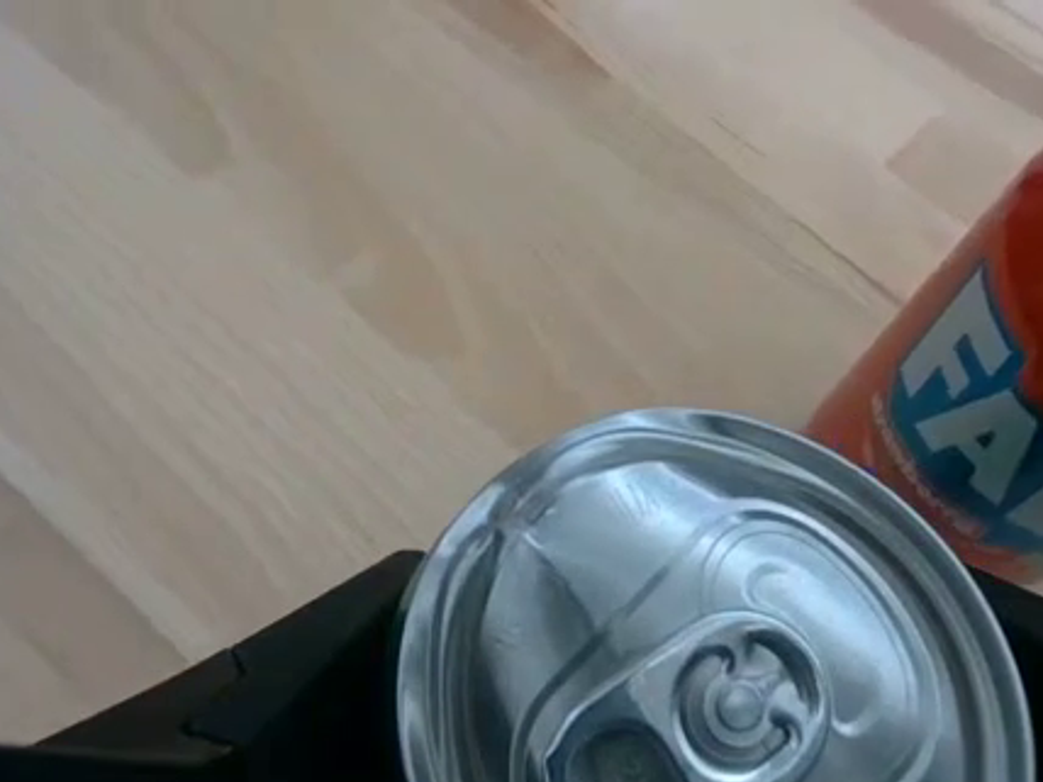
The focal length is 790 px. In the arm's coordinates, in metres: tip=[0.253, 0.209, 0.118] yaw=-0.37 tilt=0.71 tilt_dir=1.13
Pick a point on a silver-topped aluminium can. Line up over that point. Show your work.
Silver-topped aluminium can: at (715, 658)
Where the gripper would land: (675, 578)
Gap right in the picture ≈ -0.003 m
Gap up in the picture ≈ -0.014 m
Picture right, in the arm's axes = (cos(yaw), sin(yaw)) = (cos(-0.37), sin(-0.37)) = (0.932, -0.362)
Picture up, in the arm's axes = (-sin(yaw), cos(yaw)) = (0.362, 0.932)
Move = gap right × picture right + gap up × picture up = -0.003 × (0.932, -0.362) + (-0.014) × (0.362, 0.932) = (-0.008, -0.012) m
New position = tip + move = (0.253, 0.209) + (-0.008, -0.012) = (0.245, 0.197) m
Distance to move = √((-0.008)² + (-0.012)²) = 0.014 m
Lined up before moving (within 0.02 m)? 0.014 < 0.02, so yes
